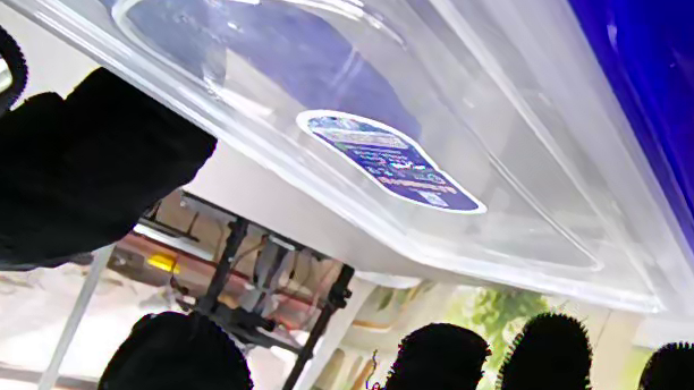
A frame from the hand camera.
Which one is deeper in the image, point [138, 381] or point [414, 314]?
[a] point [414, 314]
[b] point [138, 381]
[a] point [414, 314]
I'm checking: point [1, 222] further than 40 cm from the camera?
[a] Yes
[b] No
[b] No
How far back from the lens is point [616, 388]?
[a] 486.3 cm
[b] 103.8 cm
[c] 224.7 cm
[d] 48.0 cm
[d] 48.0 cm
